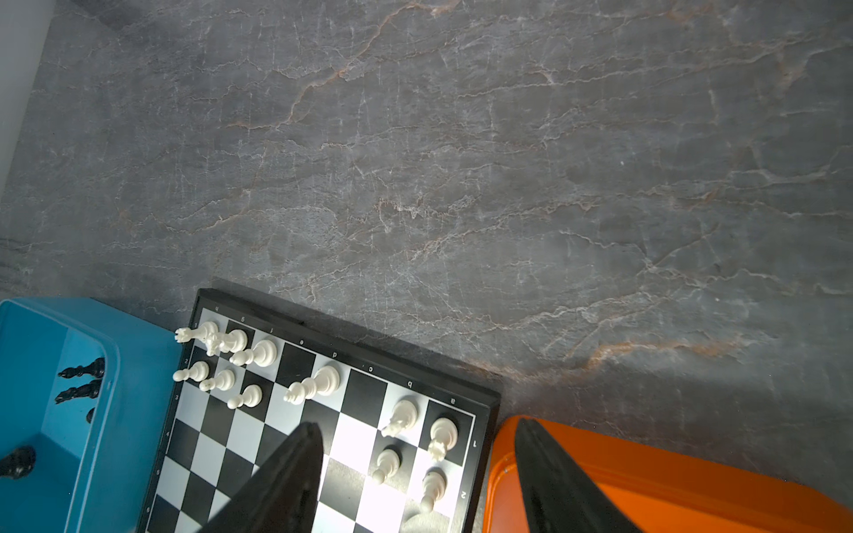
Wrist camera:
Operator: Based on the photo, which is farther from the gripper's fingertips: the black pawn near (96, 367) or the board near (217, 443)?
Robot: black pawn
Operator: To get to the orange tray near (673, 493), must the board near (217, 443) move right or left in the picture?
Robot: right
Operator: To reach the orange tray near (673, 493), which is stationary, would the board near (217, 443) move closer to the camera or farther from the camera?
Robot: closer
